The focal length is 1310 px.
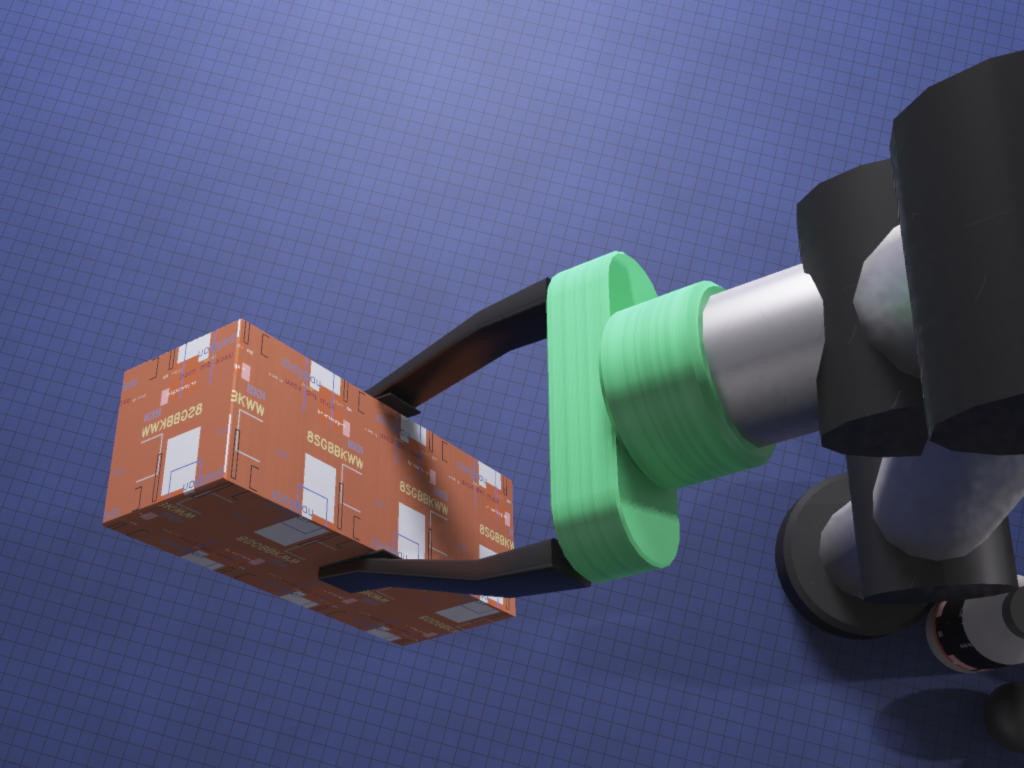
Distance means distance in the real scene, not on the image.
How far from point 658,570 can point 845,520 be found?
0.14 m

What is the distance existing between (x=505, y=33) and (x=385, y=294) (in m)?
0.22

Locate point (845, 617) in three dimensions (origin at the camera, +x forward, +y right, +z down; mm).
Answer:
(807, 205, 144)

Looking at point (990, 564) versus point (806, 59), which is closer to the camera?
point (990, 564)

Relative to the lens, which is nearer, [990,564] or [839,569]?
[990,564]

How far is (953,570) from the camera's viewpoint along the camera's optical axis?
654mm

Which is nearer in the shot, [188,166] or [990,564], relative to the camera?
[990,564]

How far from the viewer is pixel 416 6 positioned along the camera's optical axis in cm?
96.7

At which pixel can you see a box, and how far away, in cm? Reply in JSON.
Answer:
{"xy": [299, 483], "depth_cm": 52.9}

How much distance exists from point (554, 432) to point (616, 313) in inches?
2.05

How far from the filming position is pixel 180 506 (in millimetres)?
515

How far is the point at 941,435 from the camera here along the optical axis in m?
0.34

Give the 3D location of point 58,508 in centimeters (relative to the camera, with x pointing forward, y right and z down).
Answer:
(86.0, -29.7, 8.2)

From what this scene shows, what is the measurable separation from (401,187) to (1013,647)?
49.7cm

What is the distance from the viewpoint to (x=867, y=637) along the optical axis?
0.82m

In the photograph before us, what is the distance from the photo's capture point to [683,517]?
33.85 inches

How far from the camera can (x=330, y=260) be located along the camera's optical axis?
0.91 metres

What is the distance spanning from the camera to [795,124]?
94.1 centimetres
